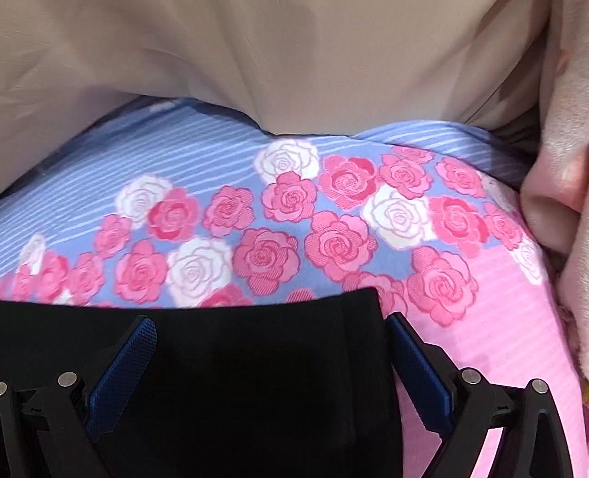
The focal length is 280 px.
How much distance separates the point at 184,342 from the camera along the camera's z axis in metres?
0.11

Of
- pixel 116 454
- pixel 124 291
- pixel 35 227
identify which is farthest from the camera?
pixel 35 227

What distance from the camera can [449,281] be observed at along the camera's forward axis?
124 millimetres

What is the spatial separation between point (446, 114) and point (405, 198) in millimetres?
95

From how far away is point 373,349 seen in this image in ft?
0.34

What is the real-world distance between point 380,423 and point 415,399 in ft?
0.06

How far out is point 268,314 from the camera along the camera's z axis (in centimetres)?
11.7

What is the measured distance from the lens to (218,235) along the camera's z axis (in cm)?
14.3

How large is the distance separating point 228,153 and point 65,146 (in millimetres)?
154

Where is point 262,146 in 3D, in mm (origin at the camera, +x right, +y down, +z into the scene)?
(-19, -58, 171)

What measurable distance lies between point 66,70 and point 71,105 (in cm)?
3.3

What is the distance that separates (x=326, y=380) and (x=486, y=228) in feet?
0.41

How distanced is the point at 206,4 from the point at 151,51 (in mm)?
48

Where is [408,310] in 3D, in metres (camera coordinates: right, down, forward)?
(0.052, 0.032, 0.119)

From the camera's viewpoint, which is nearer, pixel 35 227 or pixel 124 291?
pixel 124 291

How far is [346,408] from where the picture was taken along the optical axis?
93 millimetres

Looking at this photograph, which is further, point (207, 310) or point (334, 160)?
point (334, 160)

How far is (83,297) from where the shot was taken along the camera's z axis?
0.414 feet

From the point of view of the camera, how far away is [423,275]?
0.13 metres

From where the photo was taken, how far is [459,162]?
0.16 meters

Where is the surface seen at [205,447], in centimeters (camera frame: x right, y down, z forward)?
(-3.3, 8.3, 8.6)

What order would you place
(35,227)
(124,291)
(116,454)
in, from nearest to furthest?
(116,454) → (124,291) → (35,227)

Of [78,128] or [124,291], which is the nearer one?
[124,291]
